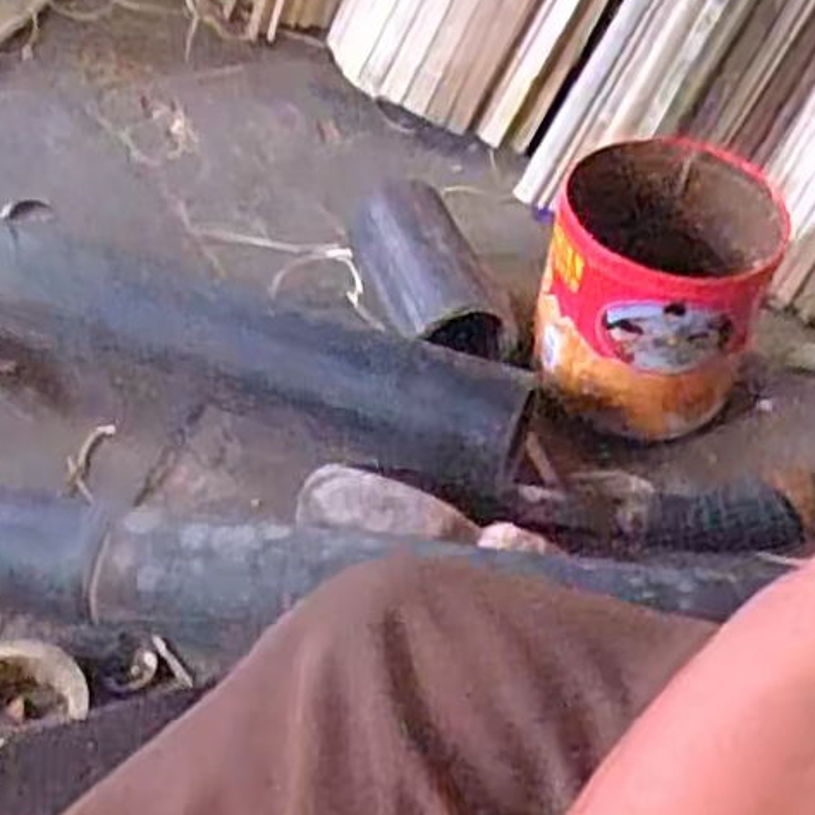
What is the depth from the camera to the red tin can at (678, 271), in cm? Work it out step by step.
Edges: (658, 135), (658, 443)
Physical span across the view ≈ 21.5 cm
Span in the image = 443 − 135 = 308 px
Focal length ≈ 1120 px
Depth = focal length × physical span / span in the image = 1120 × 21.5 / 308 = 78.2 cm
